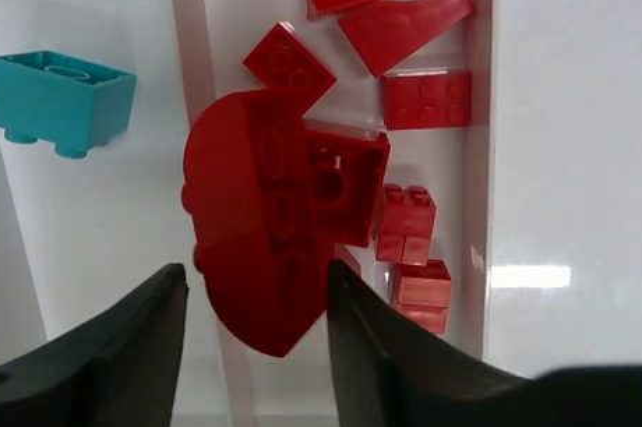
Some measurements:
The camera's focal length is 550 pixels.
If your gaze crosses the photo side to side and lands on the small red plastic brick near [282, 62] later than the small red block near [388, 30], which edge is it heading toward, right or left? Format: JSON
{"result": "left"}
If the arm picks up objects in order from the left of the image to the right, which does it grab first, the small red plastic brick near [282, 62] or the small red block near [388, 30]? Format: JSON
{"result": "the small red plastic brick"}
